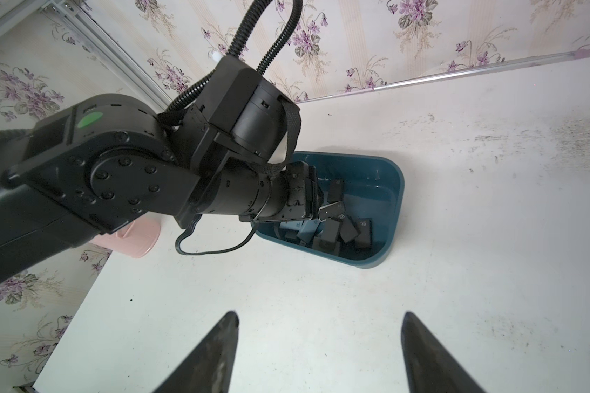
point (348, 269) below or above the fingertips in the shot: above
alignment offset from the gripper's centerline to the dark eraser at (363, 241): right 7.3cm; down 14.4cm
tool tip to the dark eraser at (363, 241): 28.7cm
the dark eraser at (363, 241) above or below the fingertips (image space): above
